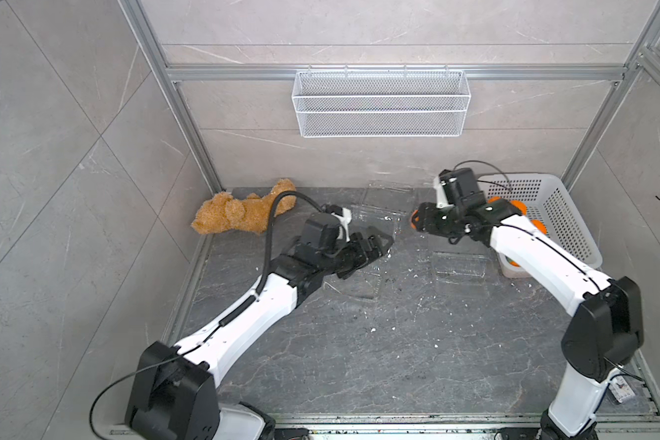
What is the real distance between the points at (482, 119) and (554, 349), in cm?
64.7
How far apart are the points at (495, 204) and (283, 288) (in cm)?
39.0
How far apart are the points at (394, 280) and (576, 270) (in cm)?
55.5
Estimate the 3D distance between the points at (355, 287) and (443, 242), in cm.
30.7
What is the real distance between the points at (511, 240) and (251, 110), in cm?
80.9
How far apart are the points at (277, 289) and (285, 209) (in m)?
0.513
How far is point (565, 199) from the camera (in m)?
1.080
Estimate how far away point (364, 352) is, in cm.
88.4
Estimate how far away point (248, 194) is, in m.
1.183
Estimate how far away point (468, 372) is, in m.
0.854
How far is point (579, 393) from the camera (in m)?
0.567
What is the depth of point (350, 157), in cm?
118.0
